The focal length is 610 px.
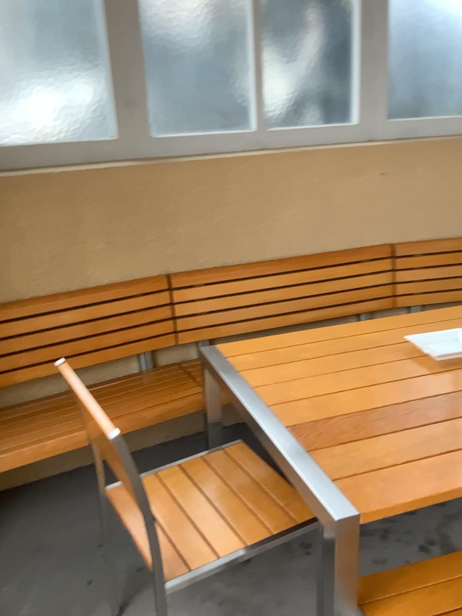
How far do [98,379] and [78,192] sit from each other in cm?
74

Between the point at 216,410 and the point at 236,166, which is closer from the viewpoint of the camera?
the point at 216,410

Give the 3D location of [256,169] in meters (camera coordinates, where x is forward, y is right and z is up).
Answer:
(2.61, 0.11, 0.60)

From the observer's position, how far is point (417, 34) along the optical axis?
283 centimetres

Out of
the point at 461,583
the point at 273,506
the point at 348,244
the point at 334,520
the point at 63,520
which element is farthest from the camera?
the point at 348,244

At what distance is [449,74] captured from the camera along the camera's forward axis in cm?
288

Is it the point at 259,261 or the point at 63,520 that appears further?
the point at 259,261

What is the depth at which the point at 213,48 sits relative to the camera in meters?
2.57

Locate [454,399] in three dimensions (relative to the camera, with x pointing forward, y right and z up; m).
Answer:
(1.51, 0.56, -0.23)

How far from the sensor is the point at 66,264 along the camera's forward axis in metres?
2.38

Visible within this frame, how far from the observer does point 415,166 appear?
2.84 metres

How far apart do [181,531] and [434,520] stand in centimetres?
109

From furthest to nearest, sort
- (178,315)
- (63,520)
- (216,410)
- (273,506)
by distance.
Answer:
(178,315) > (63,520) > (216,410) > (273,506)

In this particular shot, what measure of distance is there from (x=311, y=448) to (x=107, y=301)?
53.4 inches

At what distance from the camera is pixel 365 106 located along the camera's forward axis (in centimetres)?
283

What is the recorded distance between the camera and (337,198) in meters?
2.78

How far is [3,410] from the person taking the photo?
234 centimetres

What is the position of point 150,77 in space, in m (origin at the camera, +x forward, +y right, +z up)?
(2.52, -0.33, 0.95)

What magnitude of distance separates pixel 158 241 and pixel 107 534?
1159 millimetres

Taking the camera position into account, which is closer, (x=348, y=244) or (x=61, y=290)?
(x=61, y=290)

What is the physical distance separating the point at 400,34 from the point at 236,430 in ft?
6.47

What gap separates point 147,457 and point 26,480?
51 centimetres

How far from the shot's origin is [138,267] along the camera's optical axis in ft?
8.34
